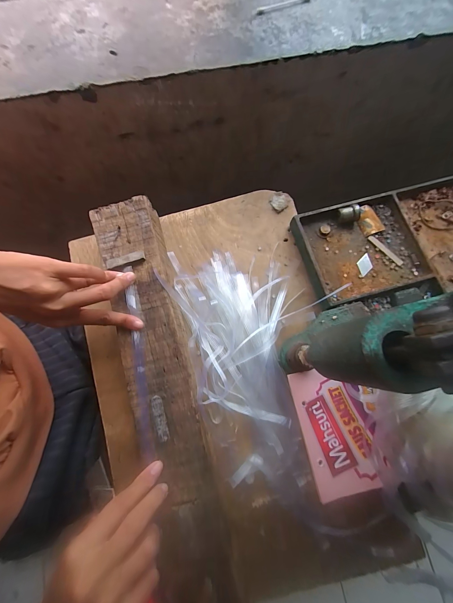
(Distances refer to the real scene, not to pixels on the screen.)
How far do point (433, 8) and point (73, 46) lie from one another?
17.59 inches

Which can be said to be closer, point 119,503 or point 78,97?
point 119,503

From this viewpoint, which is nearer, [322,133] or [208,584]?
[208,584]

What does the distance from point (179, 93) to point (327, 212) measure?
0.239m

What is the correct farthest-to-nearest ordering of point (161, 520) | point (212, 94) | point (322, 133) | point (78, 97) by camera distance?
point (322, 133)
point (212, 94)
point (78, 97)
point (161, 520)

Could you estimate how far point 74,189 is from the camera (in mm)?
409

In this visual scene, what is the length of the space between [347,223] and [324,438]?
265 mm

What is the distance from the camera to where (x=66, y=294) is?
0.742 feet

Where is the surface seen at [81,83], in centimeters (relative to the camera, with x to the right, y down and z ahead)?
(-16.4, -24.6, 27.8)

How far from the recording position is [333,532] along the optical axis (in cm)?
25.9

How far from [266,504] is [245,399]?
116 millimetres

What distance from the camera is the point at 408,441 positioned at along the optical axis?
0.770 ft

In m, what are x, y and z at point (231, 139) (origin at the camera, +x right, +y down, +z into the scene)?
(0.008, -0.254, 0.387)

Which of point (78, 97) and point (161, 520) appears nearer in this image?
point (161, 520)

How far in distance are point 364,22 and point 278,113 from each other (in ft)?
0.429

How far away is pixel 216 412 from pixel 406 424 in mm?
198

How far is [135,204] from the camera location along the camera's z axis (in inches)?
11.67

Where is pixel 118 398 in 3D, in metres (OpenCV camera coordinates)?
(-0.133, 0.119, 0.303)

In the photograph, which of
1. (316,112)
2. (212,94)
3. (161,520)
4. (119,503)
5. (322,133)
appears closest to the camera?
(119,503)

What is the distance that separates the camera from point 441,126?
437 mm

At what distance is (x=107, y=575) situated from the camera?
0.181m

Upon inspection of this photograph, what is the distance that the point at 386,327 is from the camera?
117 millimetres

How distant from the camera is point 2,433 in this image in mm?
265
